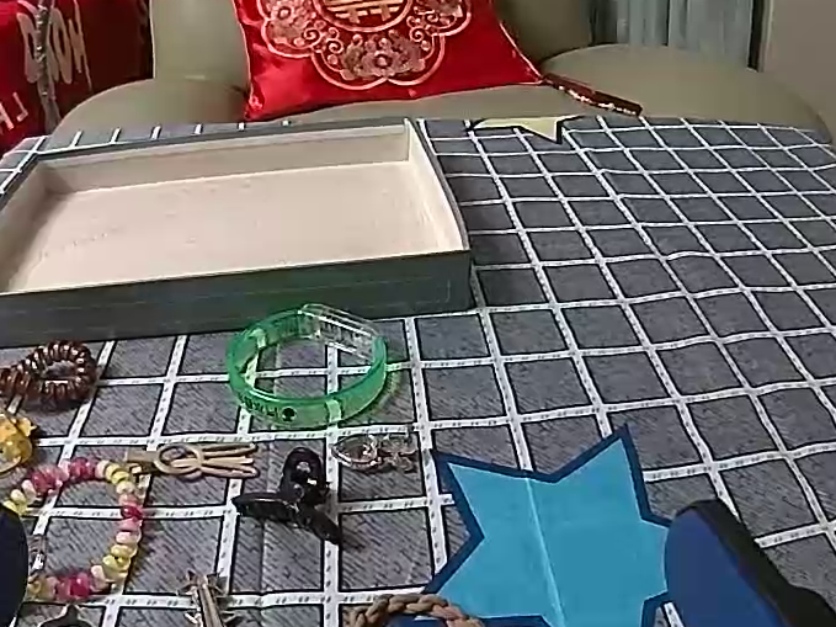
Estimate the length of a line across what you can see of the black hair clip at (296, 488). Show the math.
True size ≈ 2.9 cm
Edge pixels: (286, 523), (309, 449)
Apparent size = √((309 − 286)² + (523 − 449)²) = 77 px
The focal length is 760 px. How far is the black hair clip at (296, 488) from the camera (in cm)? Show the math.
Distance = focal length × true size / apparent size = 760 × 2.9 / 77 = 28.6 cm
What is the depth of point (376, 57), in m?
1.011
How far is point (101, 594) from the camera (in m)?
0.251
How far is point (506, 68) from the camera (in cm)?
102.7
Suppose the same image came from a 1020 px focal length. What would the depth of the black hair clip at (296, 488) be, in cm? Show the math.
Distance = focal length × true size / apparent size = 1020 × 2.9 / 77 = 38.4 cm
